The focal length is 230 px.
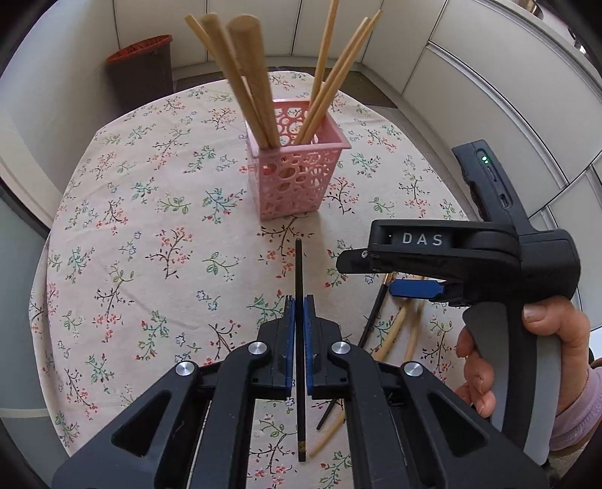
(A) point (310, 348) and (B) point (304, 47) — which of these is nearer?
(A) point (310, 348)

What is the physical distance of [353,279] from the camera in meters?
0.230

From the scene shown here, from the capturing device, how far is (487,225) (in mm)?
85

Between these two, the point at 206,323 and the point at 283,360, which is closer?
the point at 283,360

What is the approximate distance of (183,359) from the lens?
171 mm

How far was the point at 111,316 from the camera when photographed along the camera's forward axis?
0.170m

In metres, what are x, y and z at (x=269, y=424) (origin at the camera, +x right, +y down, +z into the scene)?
(-0.028, 0.158, 0.159)

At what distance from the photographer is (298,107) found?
195mm

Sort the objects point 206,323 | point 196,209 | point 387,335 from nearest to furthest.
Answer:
point 206,323, point 387,335, point 196,209

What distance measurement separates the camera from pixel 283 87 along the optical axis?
1.159 ft

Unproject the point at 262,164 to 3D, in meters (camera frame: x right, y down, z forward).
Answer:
(-0.029, -0.061, 0.165)

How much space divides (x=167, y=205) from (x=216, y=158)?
0.088m

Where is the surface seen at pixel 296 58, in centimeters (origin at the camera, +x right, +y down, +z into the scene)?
(-2.3, -95.3, 89.0)

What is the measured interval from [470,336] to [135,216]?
331 millimetres

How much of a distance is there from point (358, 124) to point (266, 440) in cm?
45.1

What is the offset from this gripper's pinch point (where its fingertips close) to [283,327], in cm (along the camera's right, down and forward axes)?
(-0.7, -0.1, -3.7)

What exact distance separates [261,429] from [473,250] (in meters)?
0.209

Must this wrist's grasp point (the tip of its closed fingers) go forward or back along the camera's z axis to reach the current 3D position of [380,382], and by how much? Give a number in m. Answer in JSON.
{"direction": "back", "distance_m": 0.070}

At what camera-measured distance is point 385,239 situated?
12.0cm

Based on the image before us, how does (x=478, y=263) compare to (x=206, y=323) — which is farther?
(x=206, y=323)

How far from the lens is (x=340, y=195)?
0.896ft

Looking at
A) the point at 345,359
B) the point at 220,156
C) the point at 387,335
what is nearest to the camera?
the point at 345,359

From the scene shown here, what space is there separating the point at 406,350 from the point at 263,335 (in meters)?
0.183

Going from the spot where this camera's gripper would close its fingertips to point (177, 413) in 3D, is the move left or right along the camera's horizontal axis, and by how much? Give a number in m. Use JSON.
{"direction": "left", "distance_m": 0.034}

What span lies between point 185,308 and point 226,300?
41 millimetres

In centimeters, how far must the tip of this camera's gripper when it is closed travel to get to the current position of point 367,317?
11.3

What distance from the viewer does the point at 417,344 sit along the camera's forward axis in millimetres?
210
